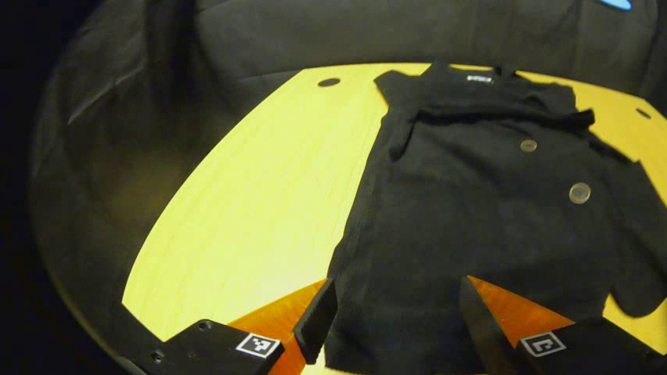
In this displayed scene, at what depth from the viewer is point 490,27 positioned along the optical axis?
0.406m

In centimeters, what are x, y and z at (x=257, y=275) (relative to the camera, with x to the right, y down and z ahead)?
(-7.5, 9.1, 21.1)

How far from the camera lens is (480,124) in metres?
0.261

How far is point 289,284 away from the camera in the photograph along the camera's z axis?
0.198 meters

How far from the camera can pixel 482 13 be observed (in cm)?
38.8

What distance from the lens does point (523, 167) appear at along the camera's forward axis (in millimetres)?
195

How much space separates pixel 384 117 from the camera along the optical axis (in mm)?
303

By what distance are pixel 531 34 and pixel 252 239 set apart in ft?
2.464

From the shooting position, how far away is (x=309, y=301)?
116 mm

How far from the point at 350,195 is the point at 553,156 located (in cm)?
23.0

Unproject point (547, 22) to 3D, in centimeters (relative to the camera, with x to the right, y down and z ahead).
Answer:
(47.6, -47.1, 29.5)

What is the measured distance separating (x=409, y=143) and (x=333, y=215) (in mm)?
128

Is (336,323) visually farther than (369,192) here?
No

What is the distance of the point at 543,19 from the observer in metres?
0.295

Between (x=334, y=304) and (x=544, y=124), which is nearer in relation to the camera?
(x=334, y=304)

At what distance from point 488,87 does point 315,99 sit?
0.308m

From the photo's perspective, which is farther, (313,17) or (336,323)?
(313,17)

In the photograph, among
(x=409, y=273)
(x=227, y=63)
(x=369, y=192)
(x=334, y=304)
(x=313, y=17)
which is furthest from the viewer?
(x=227, y=63)

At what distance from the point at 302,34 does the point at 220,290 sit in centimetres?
70.1

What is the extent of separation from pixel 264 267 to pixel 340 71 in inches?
20.68

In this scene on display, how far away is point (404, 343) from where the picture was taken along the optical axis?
0.441ft

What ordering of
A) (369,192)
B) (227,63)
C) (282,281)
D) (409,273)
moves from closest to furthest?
(409,273), (282,281), (369,192), (227,63)

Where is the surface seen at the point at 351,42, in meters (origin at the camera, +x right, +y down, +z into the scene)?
(0.023, -0.439, 0.565)
